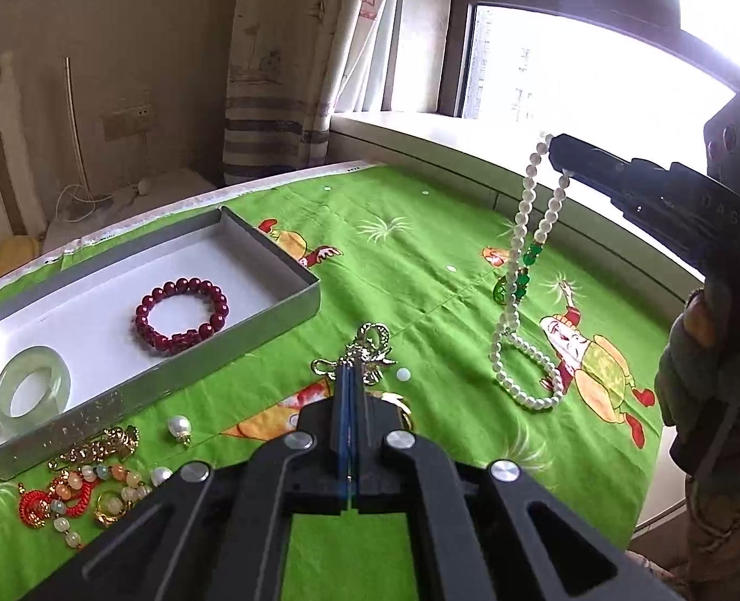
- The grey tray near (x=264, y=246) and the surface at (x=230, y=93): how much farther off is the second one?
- About 40.7 centimeters.
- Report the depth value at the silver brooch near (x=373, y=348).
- About 23.3 centimeters.
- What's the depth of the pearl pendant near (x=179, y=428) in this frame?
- About 15.8 centimeters.
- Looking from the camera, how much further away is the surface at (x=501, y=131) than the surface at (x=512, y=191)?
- About 32.3 centimeters.
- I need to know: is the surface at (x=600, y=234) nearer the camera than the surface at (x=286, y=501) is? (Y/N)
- N.
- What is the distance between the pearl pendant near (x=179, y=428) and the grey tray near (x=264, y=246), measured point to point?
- About 17.6 centimeters.
